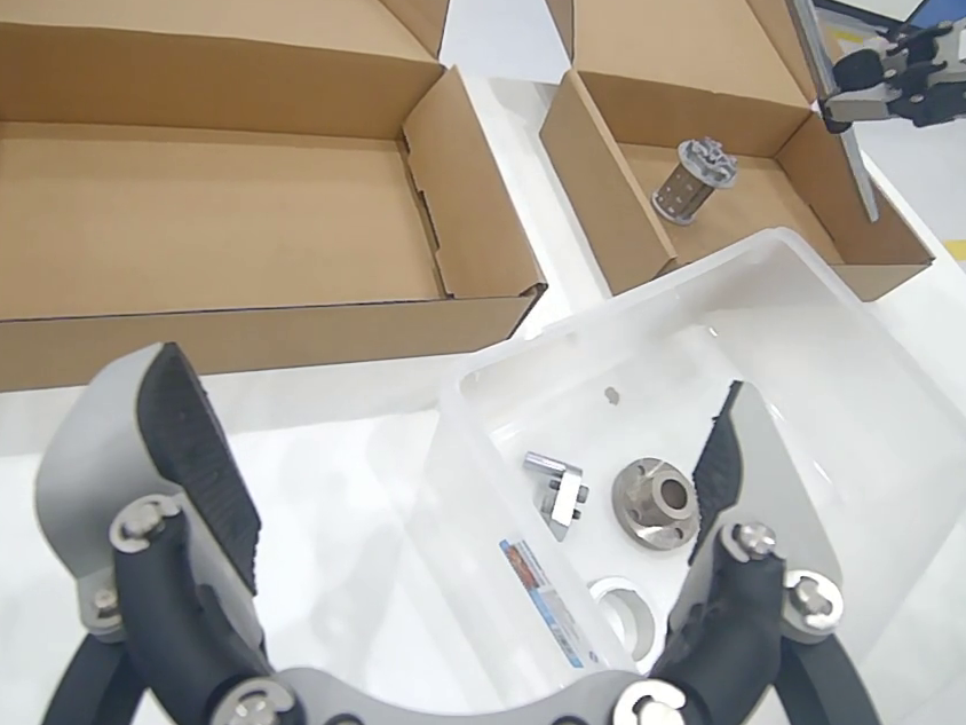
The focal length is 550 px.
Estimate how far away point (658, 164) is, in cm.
54.2
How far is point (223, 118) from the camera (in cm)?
39.8
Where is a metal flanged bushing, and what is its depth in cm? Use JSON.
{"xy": [652, 495], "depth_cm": 31.5}
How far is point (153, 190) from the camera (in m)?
0.36
